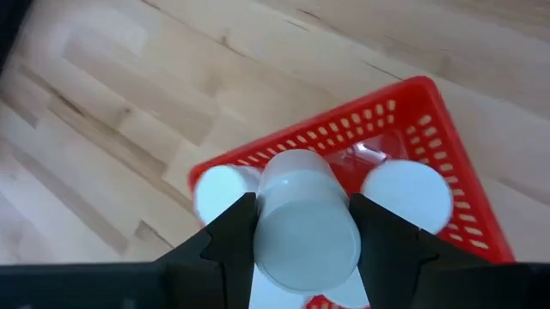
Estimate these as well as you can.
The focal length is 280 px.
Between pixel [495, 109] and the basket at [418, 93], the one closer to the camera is the basket at [418, 93].
